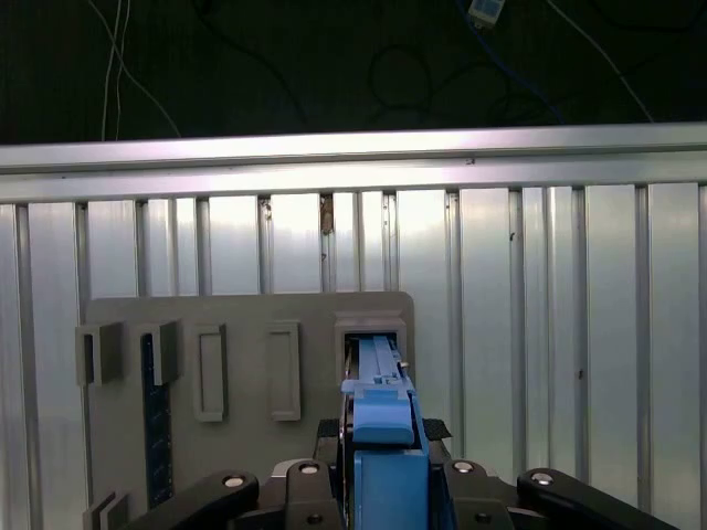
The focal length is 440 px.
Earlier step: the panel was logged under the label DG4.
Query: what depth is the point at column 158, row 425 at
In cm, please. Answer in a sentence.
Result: Relative to the camera, the point at column 158, row 425 sits at a depth of 25.8 centimeters.
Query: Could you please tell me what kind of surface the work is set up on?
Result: A ribbed, silvery metal surface
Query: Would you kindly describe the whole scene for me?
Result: A dark gripper is at the bottom of the view, with a blue part between its jaws reaching toward a slot in a grey panel. The panel has several raised rectangular slots and lies on a ribbed, silvery metal surface. Beyond the metal edge is a dark area with some loose cables.
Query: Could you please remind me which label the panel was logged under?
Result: DG4
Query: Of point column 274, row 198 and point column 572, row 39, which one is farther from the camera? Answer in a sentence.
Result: In this photo, of point column 572, row 39 and point column 274, row 198, the more distant one is point column 572, row 39.
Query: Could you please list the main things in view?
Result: Grey slotted panel, blue part, dark blue strip, gripper, metal surface, cables
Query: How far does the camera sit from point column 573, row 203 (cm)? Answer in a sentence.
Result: Point column 573, row 203 has a depth from the camera of 27.4 centimeters.
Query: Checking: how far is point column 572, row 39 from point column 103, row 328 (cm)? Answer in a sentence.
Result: The distance from point column 572, row 39 to point column 103, row 328 is 121.8 centimeters.
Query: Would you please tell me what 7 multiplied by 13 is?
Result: 7 multiplied by 13 is 91.
